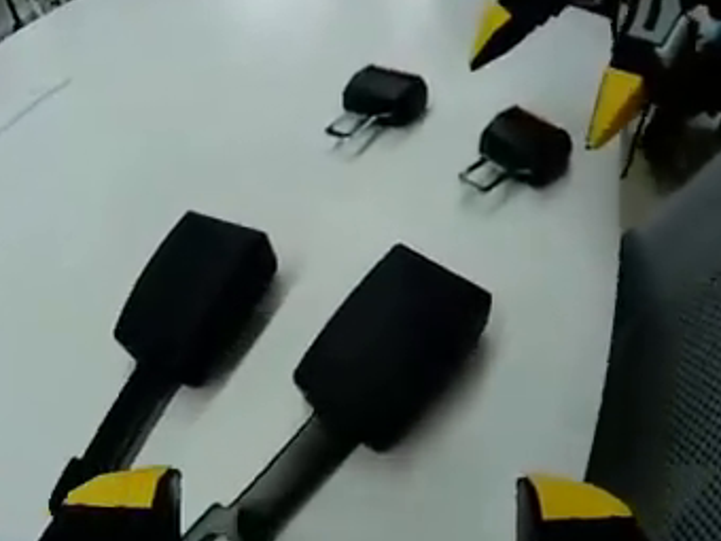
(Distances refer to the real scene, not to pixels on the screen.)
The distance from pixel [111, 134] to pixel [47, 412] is 23.6 centimeters.
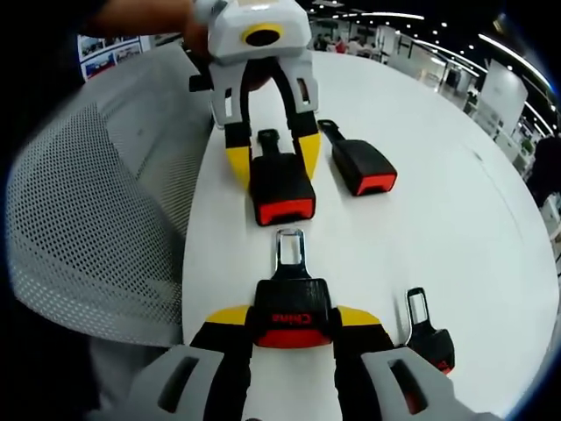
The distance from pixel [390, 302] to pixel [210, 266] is 15.5 centimeters.
